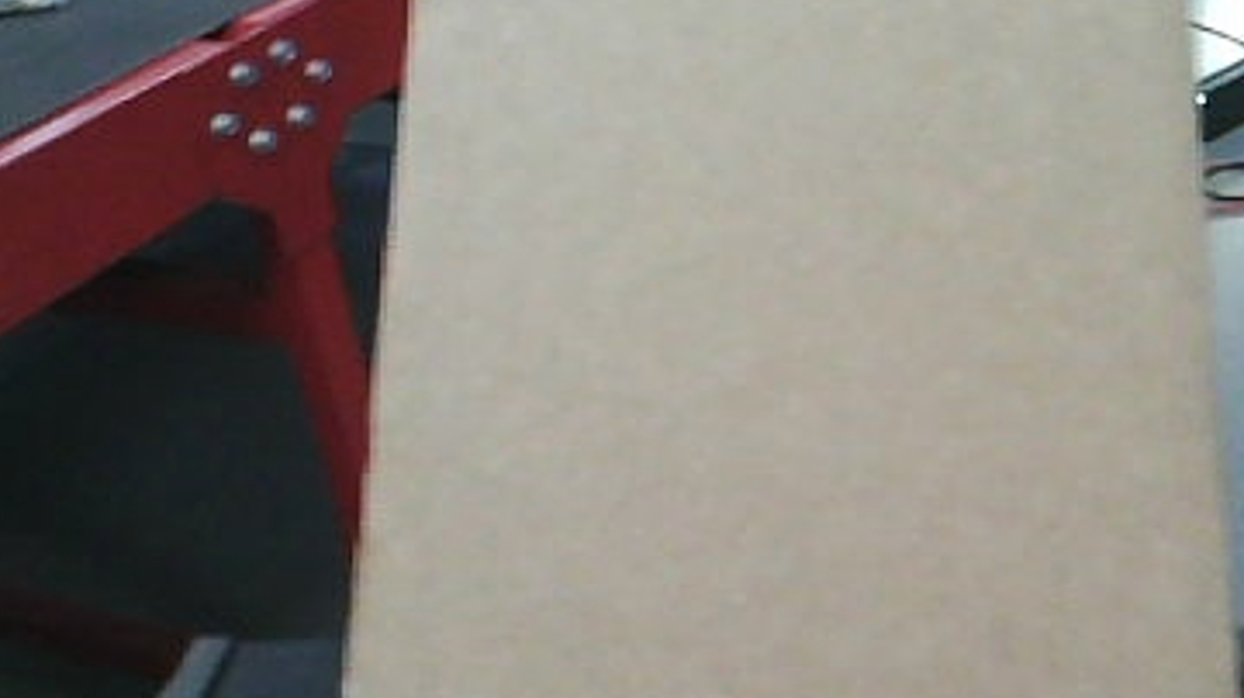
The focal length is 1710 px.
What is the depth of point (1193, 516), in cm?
8.8
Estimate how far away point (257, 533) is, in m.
2.012
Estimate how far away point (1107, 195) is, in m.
0.092
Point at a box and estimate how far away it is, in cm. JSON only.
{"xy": [796, 198], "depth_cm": 9.2}
